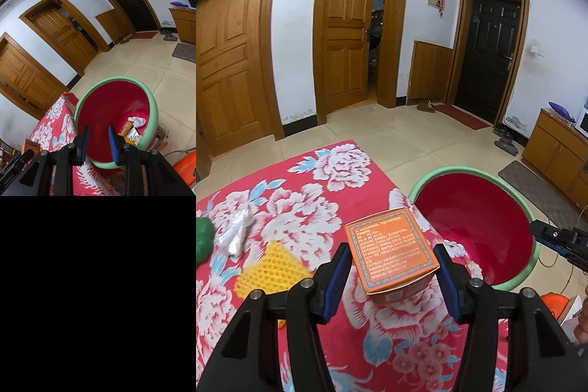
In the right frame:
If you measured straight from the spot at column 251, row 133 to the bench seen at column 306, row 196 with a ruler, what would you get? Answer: 1818 mm.
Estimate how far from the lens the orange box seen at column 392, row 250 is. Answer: 101 mm.
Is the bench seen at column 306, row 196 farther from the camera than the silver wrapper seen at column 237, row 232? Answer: Yes.
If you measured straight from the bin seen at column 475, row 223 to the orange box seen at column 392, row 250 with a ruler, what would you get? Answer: 393 mm.
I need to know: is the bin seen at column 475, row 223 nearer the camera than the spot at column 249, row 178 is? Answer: No.
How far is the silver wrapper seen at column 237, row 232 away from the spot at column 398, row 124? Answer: 1770 mm.
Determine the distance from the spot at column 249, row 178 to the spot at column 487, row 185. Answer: 484 mm.
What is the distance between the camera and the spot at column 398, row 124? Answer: 1756 mm.
